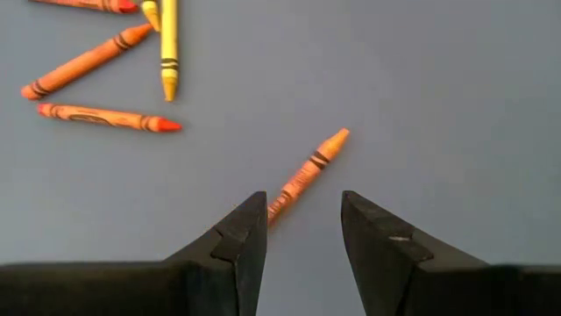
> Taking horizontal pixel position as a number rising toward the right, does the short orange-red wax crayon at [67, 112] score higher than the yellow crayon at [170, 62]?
no
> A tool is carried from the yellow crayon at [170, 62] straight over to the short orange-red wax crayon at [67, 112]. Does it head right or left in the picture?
left
